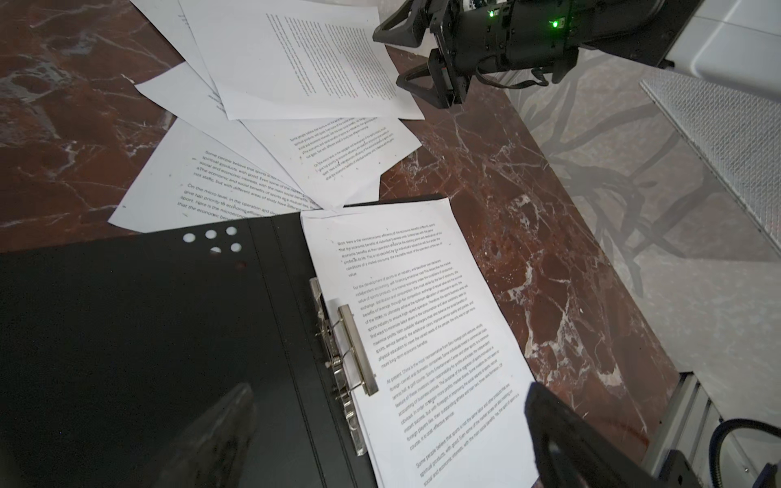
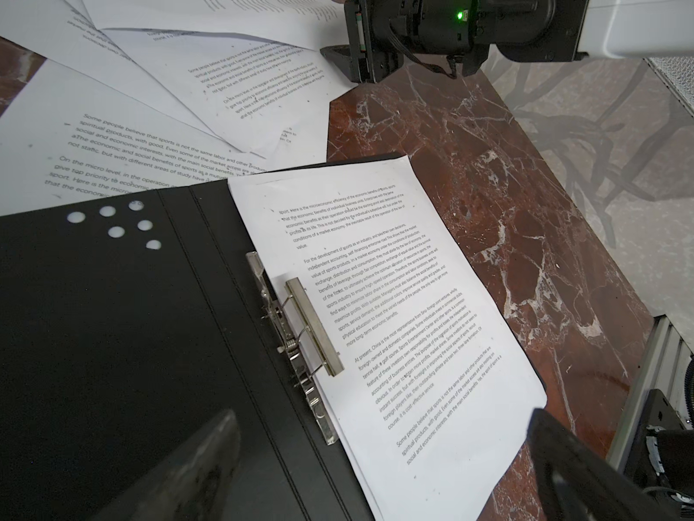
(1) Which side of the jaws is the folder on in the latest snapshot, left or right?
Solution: left
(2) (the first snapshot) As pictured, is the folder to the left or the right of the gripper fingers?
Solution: left
